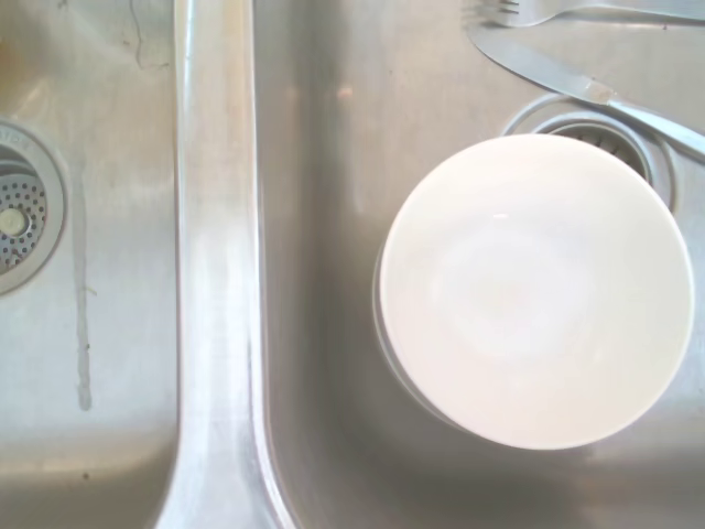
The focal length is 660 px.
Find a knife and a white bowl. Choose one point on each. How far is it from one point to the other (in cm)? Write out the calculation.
Knife: pixel (573, 79), depth: about 42.2 cm
White bowl: pixel (534, 288), depth: about 33.6 cm
Difference across the image: about 13.8 cm
Depth difference = 42.2 - 33.6 = 8.6 cm
Total distance = sqrt(difference across the image^2 + depth difference^2) = sqrt(13.8^2 + 8.6^2) = 16.3 cm
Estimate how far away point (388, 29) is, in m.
0.42
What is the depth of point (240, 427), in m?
0.22
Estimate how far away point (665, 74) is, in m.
0.42
